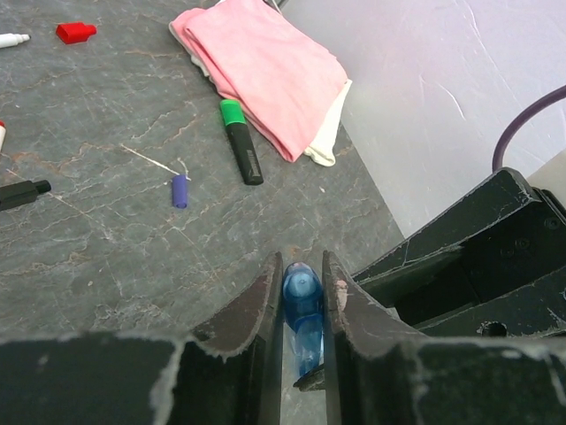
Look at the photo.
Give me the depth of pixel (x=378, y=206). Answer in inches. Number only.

23.7

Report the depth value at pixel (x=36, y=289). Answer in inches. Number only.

10.1

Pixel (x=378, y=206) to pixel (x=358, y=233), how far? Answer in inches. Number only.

3.8

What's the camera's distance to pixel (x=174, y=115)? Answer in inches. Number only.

15.9

